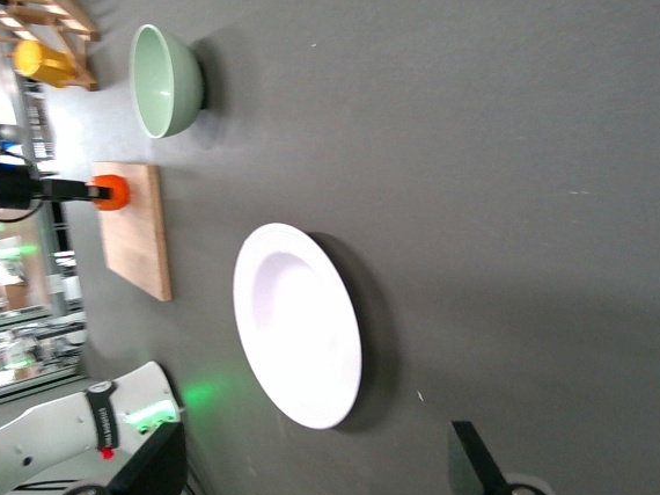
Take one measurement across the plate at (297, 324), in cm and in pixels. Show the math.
True size: about 21.5 cm
Opposite edges: (269, 224), (325, 427)
Size in pixels = sqrt((325 - 269)^2 + (427 - 224)^2) = 211 px
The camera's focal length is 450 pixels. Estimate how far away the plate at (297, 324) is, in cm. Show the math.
Distance from the camera = focal length * true size / size in pixels = 450 * 21.5 / 211 = 45.9 cm
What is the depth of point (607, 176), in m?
0.259
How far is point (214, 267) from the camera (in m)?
0.648
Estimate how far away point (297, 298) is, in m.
0.496
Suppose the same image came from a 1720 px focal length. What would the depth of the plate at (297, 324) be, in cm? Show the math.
Distance from the camera = focal length * true size / size in pixels = 1720 * 21.5 / 211 = 175.3 cm
